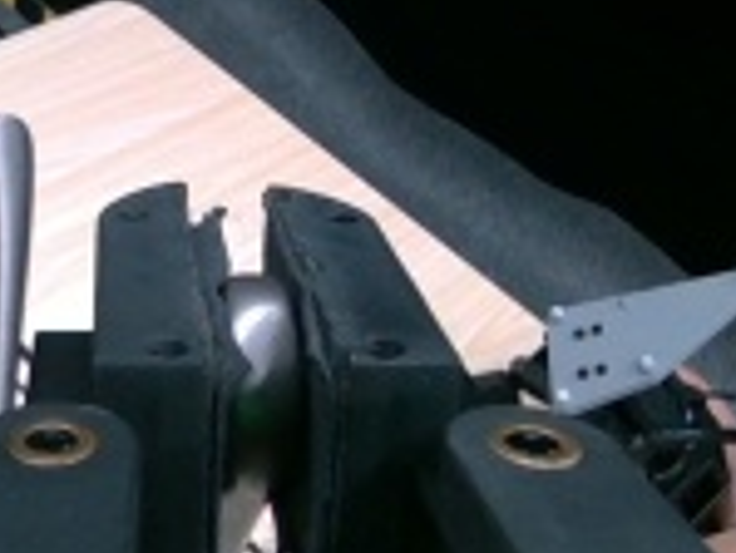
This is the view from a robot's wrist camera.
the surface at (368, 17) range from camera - 5 feet
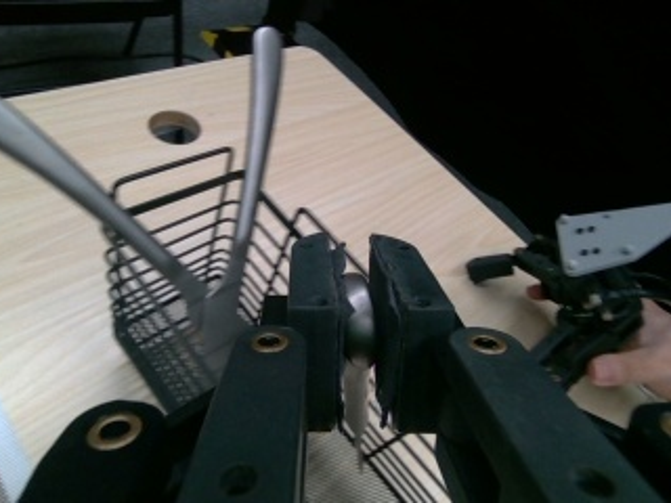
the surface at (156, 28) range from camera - 5 feet
